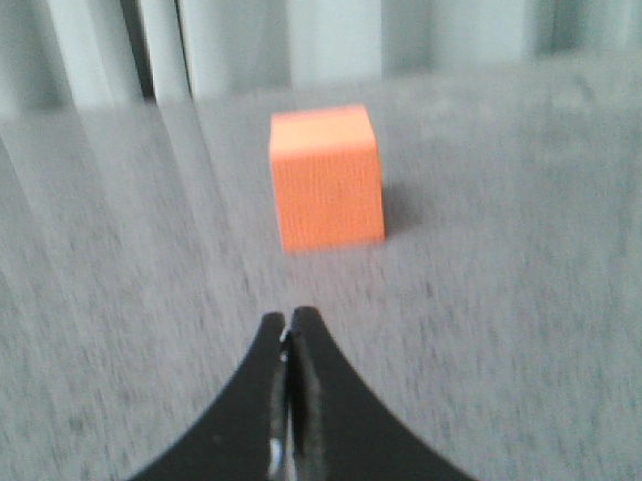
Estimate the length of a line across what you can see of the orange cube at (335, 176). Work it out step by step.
Actual span ≈ 5.8 cm
Edge pixels: (274, 184), (381, 171)
Span in the image = sqrt((381 - 274)^2 + (184 - 171)^2) = 108 px
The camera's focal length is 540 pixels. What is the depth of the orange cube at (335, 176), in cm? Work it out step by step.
Distance = focal length * actual span / span in the image = 540 * 5.8 / 108 = 29.0 cm
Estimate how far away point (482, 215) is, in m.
0.328
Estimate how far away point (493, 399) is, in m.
0.205
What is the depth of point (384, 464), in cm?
6.3
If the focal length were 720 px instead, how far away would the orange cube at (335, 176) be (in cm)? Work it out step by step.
Distance = focal length * actual span / span in the image = 720 * 5.8 / 108 = 38.7 cm
